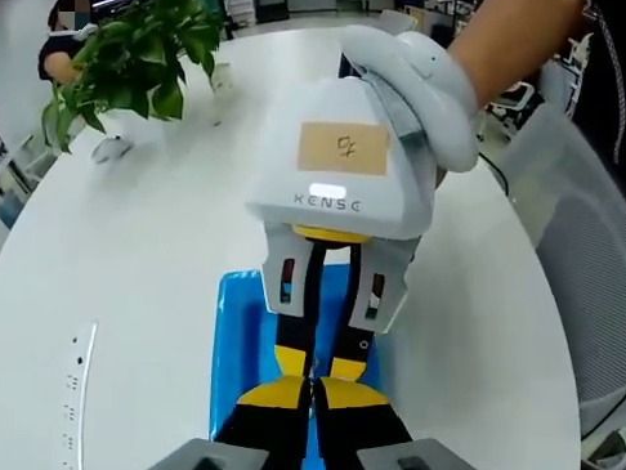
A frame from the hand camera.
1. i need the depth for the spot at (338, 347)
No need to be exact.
6 in
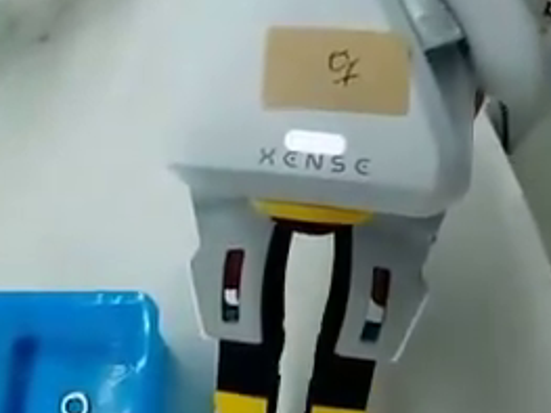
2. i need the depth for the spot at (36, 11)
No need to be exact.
22 in
